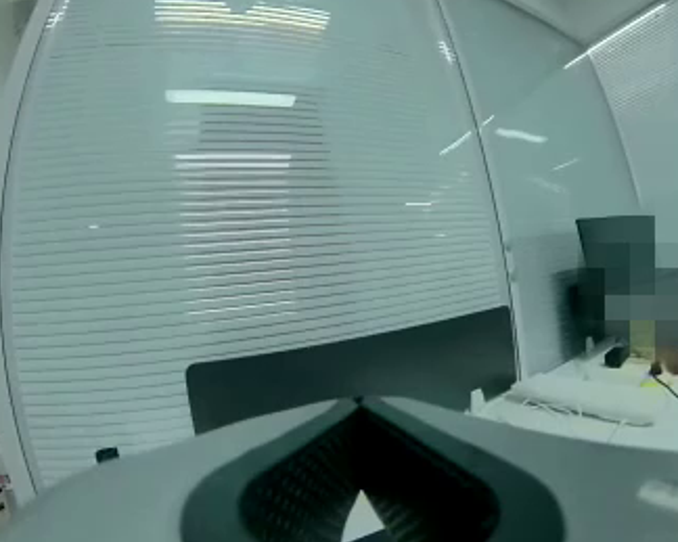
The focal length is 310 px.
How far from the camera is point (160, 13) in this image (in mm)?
588

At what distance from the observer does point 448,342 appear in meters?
0.726

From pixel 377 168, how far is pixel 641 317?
1070 millimetres

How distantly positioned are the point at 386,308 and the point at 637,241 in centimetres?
104.8

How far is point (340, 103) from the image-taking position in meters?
0.731

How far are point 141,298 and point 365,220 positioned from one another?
0.499m

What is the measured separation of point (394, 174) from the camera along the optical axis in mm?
762

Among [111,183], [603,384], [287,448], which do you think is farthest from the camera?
[603,384]

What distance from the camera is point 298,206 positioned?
26.40 inches

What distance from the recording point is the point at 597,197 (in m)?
1.139

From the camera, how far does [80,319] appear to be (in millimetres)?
507

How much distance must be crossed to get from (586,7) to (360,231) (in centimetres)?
215.6

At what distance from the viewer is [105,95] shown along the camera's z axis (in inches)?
21.34

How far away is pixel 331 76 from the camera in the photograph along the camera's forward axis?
28.76 inches

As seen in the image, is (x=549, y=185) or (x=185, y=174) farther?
(x=549, y=185)

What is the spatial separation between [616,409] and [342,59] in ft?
3.464

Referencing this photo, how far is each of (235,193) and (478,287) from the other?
65.8 cm

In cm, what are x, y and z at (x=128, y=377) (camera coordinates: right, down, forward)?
(-39.6, 20.7, 52.9)

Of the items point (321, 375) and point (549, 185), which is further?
point (549, 185)

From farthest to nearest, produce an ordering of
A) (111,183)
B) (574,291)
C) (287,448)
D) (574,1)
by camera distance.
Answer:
(574,1), (574,291), (111,183), (287,448)

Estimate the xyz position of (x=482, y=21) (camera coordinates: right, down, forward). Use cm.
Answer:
(58.6, -101.4, 100.1)

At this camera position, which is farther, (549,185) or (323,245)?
(549,185)

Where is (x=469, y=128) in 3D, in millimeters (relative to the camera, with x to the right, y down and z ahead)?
(406, -439, 880)
